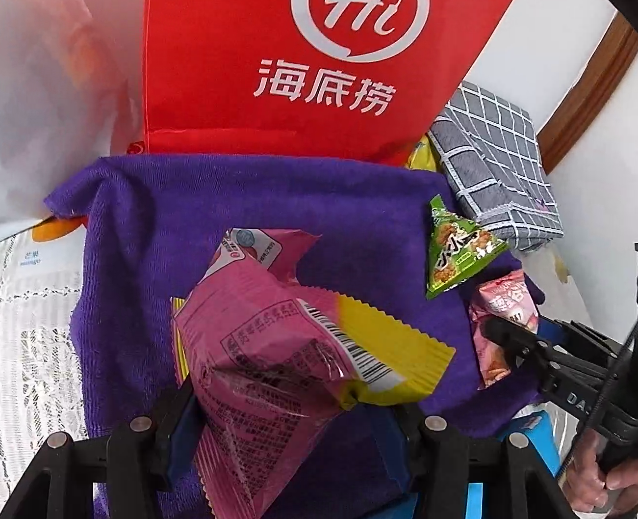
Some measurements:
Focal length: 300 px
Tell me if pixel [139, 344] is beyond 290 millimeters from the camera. Nope
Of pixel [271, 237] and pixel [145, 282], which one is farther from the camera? Pixel [145, 282]
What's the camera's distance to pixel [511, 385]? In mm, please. 183 millimeters
